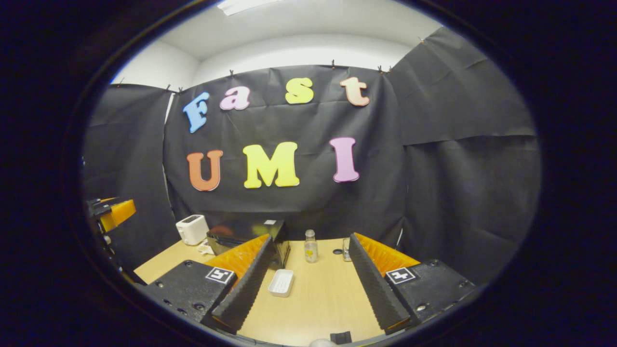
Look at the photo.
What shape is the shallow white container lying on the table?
It is rectangular with rounded corners.

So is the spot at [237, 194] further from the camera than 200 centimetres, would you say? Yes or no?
no

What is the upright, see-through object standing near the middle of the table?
A clear bottle.

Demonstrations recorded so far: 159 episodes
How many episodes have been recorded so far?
So far, 159 episodes have been recorded.

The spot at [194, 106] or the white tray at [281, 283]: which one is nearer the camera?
the white tray at [281, 283]

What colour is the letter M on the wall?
The letter M is yellow.

